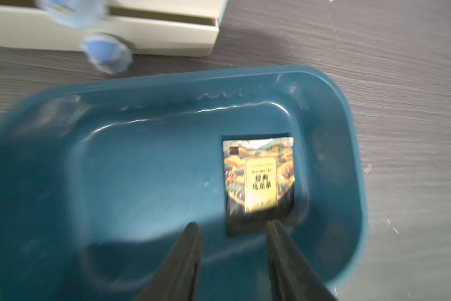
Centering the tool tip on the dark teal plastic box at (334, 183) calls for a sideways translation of 10.2 cm to the right.
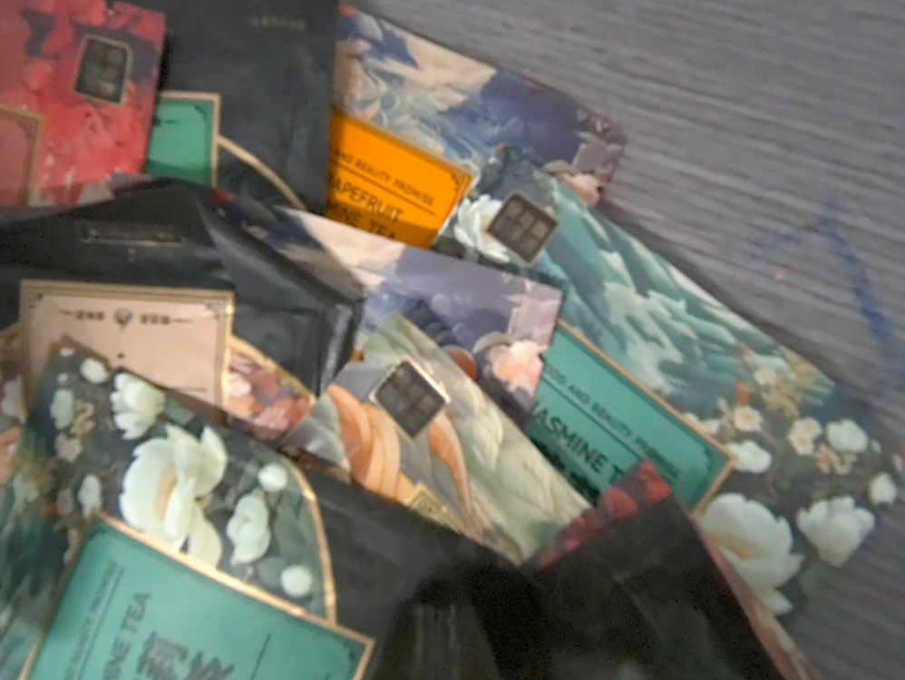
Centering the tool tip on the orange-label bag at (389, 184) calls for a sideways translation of 1.2 cm to the left.
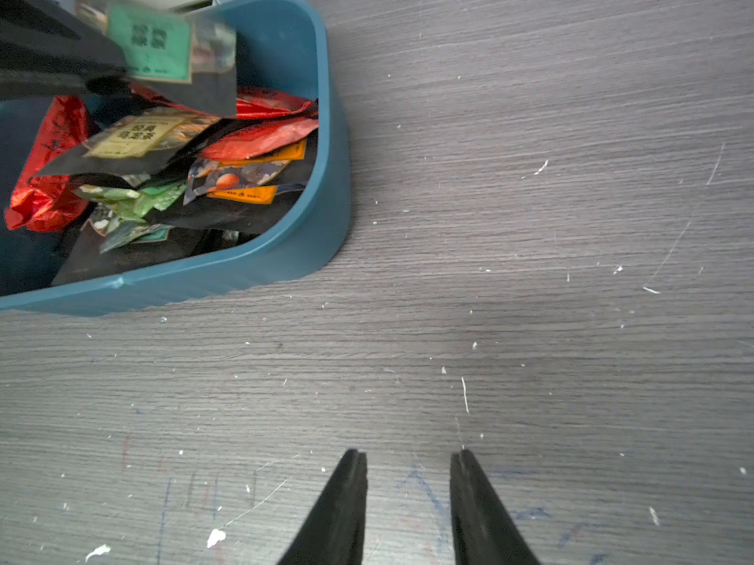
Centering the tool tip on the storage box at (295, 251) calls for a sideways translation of 6.4 cm to the left.
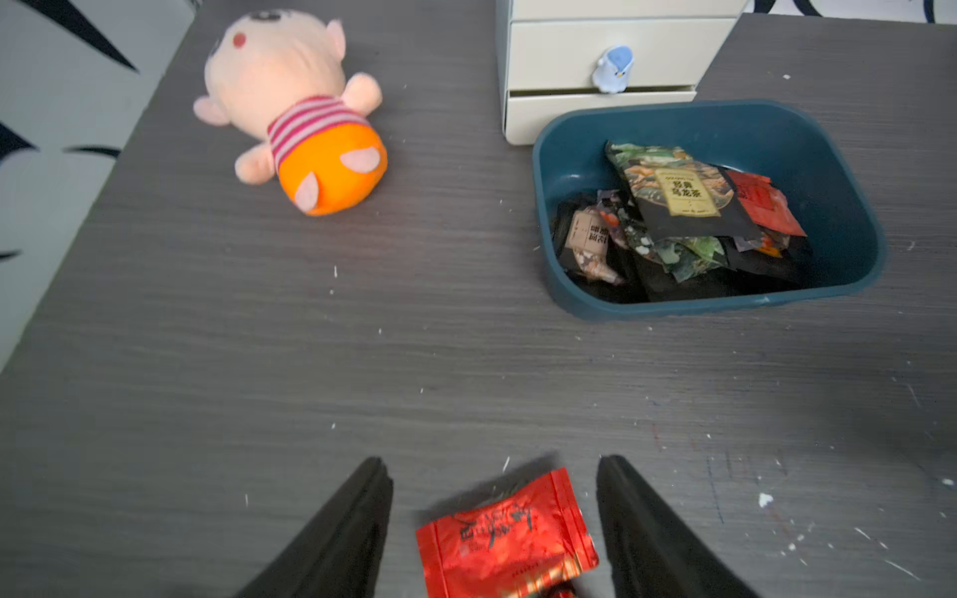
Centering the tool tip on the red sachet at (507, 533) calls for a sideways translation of 1.4 cm to the right.
